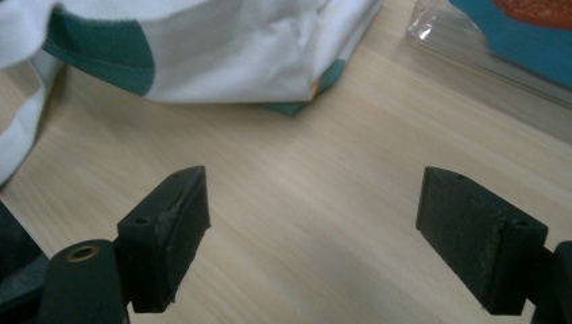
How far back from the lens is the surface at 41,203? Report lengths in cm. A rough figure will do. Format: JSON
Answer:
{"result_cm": 17}
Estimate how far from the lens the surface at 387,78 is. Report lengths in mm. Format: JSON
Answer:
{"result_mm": 202}
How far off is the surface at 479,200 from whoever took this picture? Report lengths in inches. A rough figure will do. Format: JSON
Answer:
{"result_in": 3}
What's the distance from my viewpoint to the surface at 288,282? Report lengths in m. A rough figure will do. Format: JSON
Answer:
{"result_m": 0.14}
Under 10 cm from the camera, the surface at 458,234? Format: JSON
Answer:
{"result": true}
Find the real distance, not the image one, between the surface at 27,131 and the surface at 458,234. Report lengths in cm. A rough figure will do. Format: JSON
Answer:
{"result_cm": 25}
